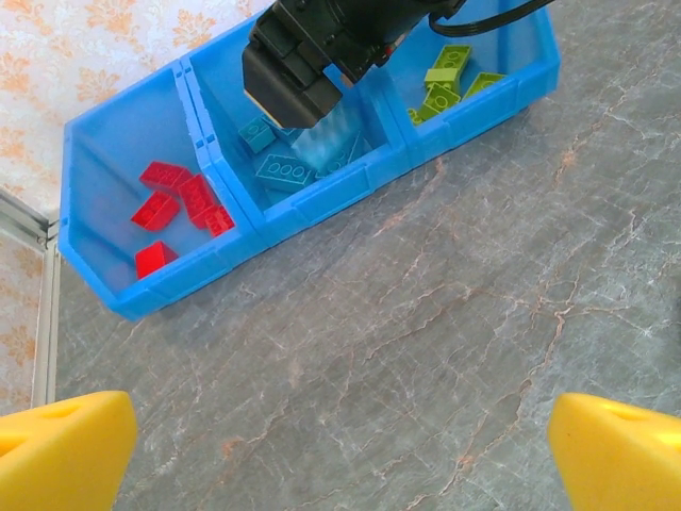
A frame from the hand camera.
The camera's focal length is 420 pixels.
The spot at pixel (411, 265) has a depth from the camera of 36.6 cm.
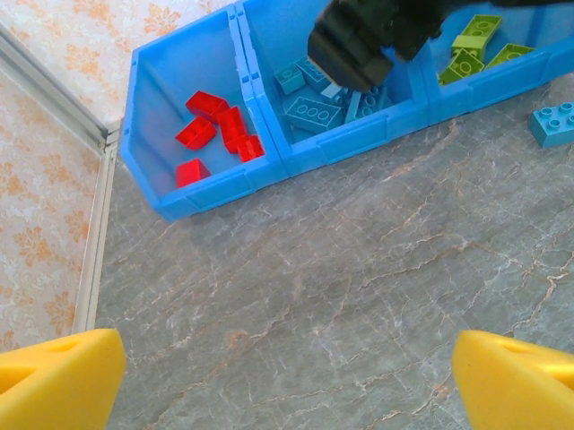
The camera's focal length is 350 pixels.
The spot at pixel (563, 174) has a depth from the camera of 31.5 cm.
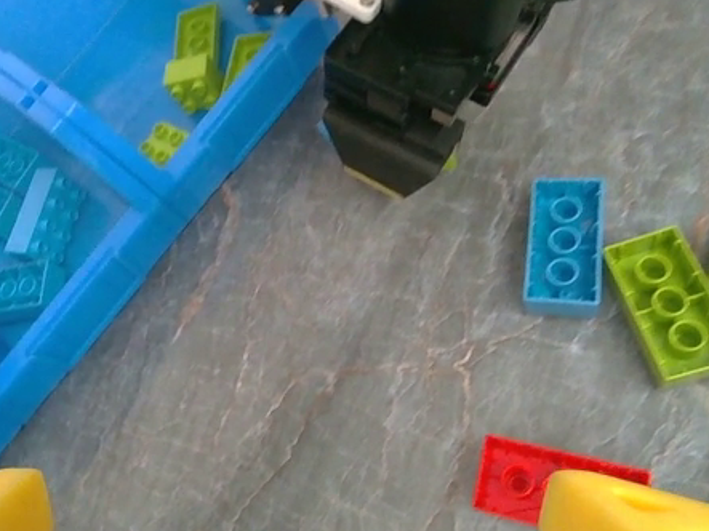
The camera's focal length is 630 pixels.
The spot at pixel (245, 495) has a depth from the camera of 32.2 cm.
